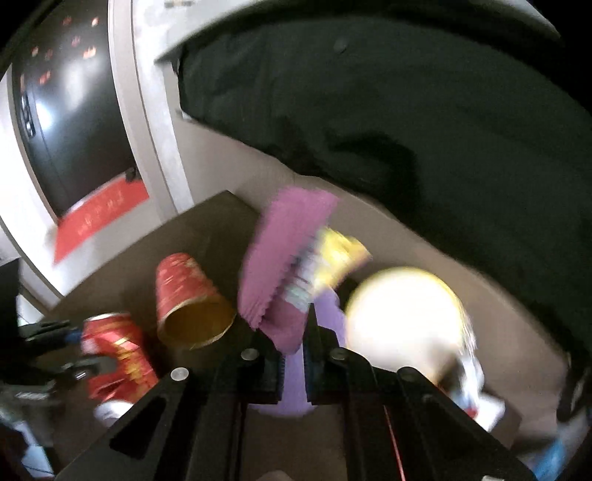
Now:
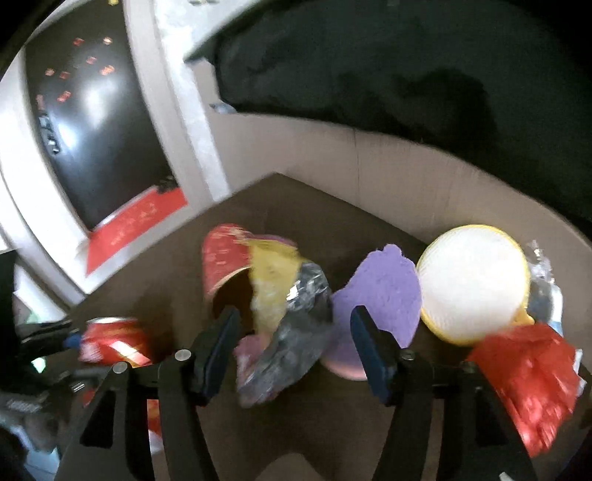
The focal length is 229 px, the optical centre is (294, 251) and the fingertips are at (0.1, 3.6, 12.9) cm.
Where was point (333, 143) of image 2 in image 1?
[277, 171]
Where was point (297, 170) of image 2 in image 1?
[246, 190]
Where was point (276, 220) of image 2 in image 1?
[223, 245]
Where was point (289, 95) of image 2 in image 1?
[238, 125]
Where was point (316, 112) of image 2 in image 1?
[261, 146]
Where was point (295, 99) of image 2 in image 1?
[242, 131]
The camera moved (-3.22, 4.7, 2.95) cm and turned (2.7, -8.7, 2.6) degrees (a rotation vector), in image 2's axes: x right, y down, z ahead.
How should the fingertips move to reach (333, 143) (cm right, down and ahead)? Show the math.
Same point in image 1: (277, 171)
Lens distortion: too large to triangulate
Estimated depth ≈ 25.1 cm
Right of the camera ≈ 4.6 cm
Down from the camera ≈ -13.1 cm
Offset = (right, down, depth) - fingertips = (4.6, -13.1, 25.1) - (0.1, 3.6, 12.9) = (4.5, -16.7, 12.2) cm
If I closed now, would that point be between the fingertips? no
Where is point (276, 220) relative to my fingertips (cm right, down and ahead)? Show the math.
Same point in image 1: (223, 245)
Lens distortion: small
With the camera's turn undone = (223, 245) rotated by (-2.7, 8.7, -2.6) degrees = (260, 258)
Parallax in y = 258 - 220 = 38 px
Pixels from centre = 258 - 251 = 7 px
Depth = (focal length × move down - pixels from centre × move ahead) / parallax = (229 × 4.7 - 7 × 2.95) / 38 = (1076.3 - 20.65) / 38 = 1055.65 / 38 = 27.8 cm
Right of the camera = (x - centre x) × depth / focal length = (276 - 294) × 27.8 / 229 = -2.2 cm
Down from the camera = (y - centre y) × depth / focal length = (220 - 251) × 27.8 / 229 = -3.8 cm
Offset = (right, down, depth) - fingertips = (-2.2, -3.8, 27.8) - (0.1, 3.6, 12.9) = (-2.3, -7.4, 14.9) cm
If I closed now, would that point be between the fingertips? no
